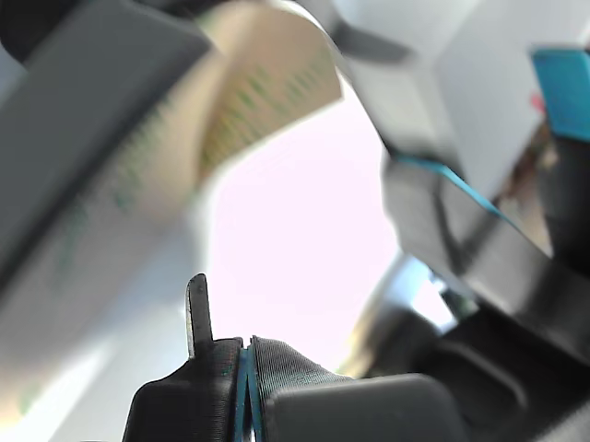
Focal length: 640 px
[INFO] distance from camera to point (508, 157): 13 inches
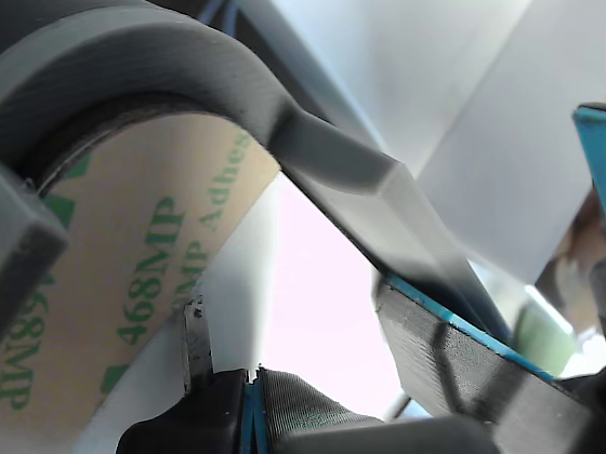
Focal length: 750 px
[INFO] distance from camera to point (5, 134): 3 inches
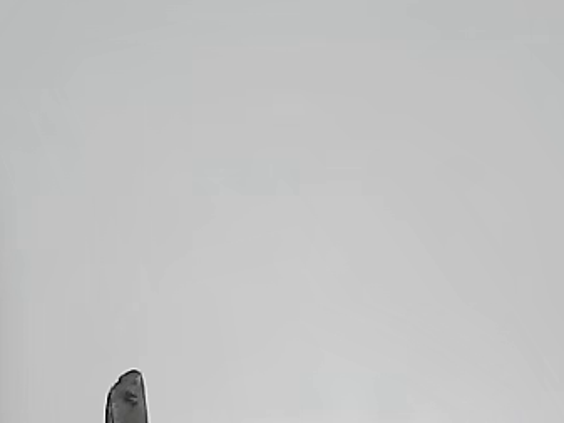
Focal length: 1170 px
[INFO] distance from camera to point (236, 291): 12 inches
